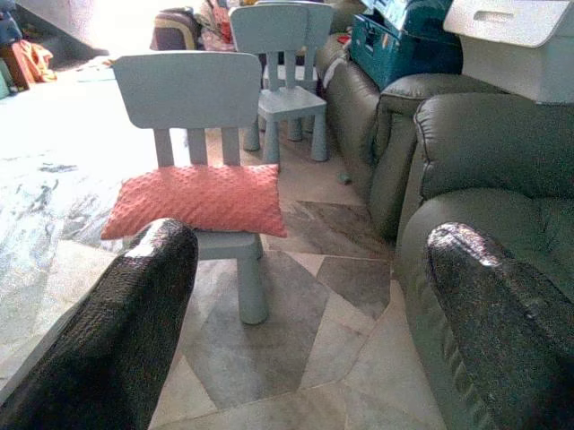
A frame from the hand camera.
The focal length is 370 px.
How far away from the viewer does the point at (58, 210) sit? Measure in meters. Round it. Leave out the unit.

1.47

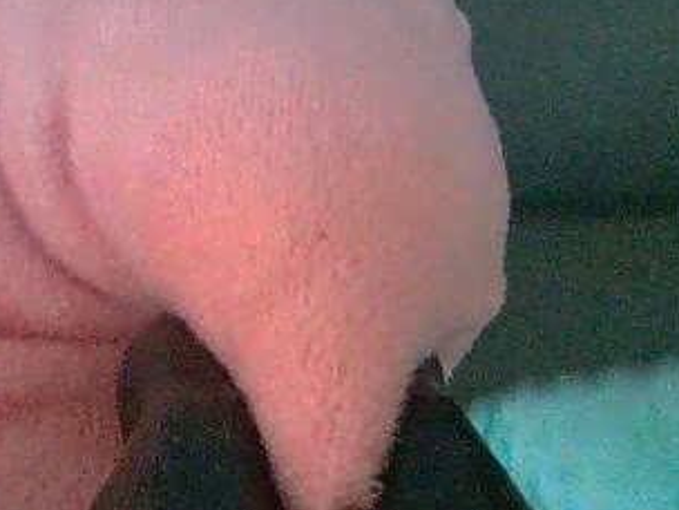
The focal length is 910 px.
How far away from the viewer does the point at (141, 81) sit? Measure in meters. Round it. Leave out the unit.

0.09

